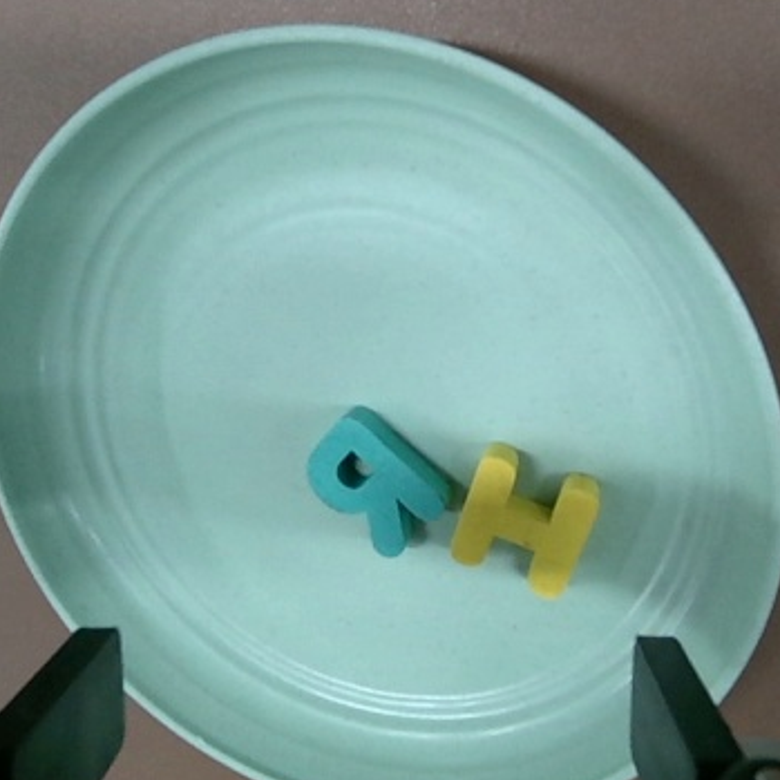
- What distance separates the mint green plate at column 296, row 224 from the camera (millimeters)? Tell me briefly.
- Approximately 208 mm.
- left or right for the mint green plate at column 296, row 224
Tell me briefly.
- Left.
- wrist view, fingers at the mint green plate at column 296, row 224, up or down? Tell me briefly.
- Camera frame says up.
